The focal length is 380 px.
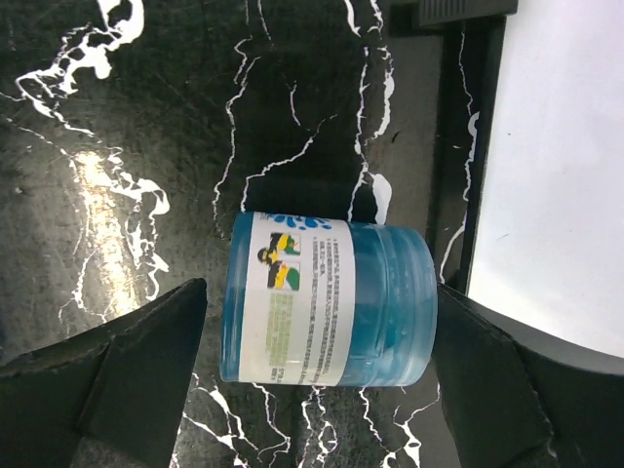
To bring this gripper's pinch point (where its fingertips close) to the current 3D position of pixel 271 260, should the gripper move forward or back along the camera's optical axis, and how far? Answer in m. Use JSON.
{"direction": "back", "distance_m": 0.027}

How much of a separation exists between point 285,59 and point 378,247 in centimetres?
8.2

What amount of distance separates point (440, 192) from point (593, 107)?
7.1 cm

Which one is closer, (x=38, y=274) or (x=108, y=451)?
(x=108, y=451)

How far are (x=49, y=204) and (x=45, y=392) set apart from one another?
12.6 centimetres

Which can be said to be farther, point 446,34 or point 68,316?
point 68,316

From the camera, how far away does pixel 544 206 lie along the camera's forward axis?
0.133 meters

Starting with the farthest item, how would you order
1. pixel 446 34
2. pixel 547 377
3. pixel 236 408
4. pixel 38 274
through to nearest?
1. pixel 236 408
2. pixel 38 274
3. pixel 446 34
4. pixel 547 377

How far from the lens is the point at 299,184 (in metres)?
0.169

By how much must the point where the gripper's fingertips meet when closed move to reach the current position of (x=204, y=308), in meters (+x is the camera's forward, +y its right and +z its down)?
(0.001, -0.042, 0.008)

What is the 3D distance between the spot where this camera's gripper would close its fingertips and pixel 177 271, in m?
0.070

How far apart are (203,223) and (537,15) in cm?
14.7

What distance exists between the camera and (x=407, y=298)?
0.412ft

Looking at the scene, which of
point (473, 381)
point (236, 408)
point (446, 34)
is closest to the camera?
point (473, 381)

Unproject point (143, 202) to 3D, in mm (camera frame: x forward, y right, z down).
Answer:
(165, -74, -16)

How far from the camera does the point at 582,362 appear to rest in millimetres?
69

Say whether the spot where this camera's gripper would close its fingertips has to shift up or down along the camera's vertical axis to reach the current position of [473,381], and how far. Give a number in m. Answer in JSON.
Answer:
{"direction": "down", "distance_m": 0.018}

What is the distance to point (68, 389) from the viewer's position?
0.068 meters

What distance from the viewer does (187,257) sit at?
0.177 m

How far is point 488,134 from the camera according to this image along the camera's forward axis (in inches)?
5.70

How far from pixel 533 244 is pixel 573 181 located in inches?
1.03

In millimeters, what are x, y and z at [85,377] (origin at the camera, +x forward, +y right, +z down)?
(73, -44, 27)

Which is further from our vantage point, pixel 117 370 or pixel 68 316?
pixel 68 316

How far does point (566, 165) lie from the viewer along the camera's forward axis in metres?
0.124

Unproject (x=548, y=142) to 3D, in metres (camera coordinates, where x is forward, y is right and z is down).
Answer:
(0.127, 0.078, -0.032)

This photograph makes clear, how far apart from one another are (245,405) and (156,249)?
0.339 feet

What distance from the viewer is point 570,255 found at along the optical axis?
130 millimetres
